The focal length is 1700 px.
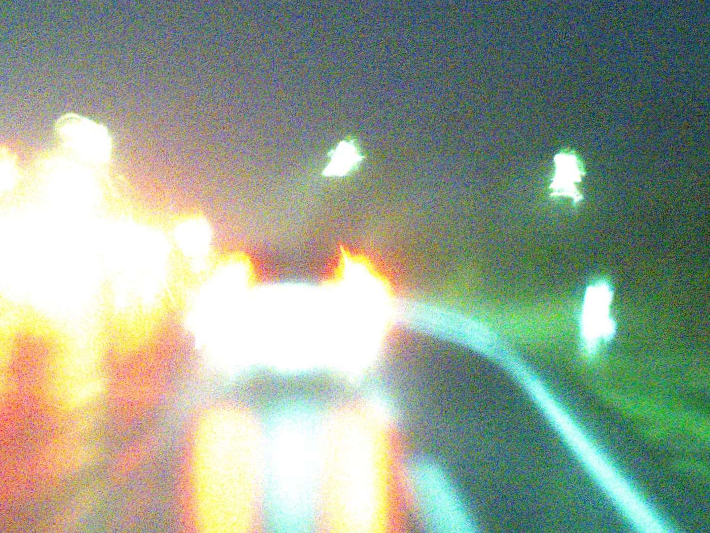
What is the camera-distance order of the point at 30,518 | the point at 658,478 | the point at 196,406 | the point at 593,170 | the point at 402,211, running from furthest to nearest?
the point at 402,211
the point at 593,170
the point at 196,406
the point at 658,478
the point at 30,518

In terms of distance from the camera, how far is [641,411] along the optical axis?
1566cm

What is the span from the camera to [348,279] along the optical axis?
15964mm

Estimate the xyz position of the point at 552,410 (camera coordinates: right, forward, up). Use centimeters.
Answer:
(174, 1493, -126)

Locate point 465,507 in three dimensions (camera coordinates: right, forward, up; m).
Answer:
(0.62, 9.56, -1.35)

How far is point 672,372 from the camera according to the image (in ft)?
67.7

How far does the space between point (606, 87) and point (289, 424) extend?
93.5 ft

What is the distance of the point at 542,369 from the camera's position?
774 inches

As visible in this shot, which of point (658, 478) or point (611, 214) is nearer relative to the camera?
point (658, 478)

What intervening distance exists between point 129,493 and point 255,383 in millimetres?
5530

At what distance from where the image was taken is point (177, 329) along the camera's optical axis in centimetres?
1563

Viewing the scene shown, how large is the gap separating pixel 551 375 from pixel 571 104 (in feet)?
81.0

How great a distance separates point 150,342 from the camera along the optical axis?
1568cm

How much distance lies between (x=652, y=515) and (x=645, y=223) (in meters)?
27.2

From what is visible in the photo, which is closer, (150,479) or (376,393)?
(150,479)

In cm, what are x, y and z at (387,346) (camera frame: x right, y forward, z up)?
(30, 1576, -74)

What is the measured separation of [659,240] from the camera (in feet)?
118

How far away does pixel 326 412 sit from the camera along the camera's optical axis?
1586 centimetres

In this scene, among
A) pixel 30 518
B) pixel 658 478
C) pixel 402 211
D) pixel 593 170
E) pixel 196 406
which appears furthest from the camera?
pixel 402 211

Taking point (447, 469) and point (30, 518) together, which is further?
point (447, 469)

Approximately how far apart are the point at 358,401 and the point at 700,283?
50.7 ft

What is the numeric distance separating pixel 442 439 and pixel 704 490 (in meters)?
2.23

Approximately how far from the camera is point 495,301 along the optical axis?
47243mm
